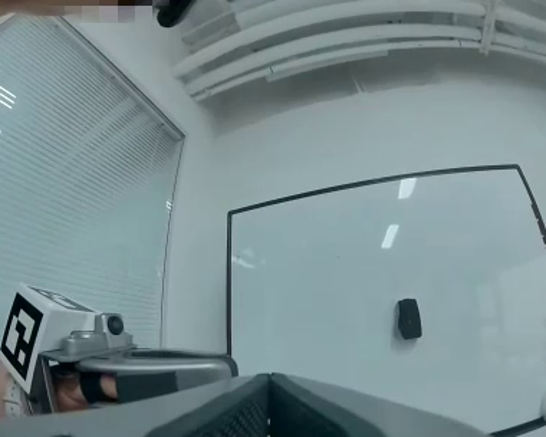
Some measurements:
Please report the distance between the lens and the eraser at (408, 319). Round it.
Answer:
52 cm
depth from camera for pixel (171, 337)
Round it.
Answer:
87 cm
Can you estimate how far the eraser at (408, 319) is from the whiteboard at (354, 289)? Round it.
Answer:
19 cm
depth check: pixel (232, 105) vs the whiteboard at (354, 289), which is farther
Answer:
pixel (232, 105)
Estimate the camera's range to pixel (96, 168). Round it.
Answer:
79 cm
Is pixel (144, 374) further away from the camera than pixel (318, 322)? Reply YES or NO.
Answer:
NO
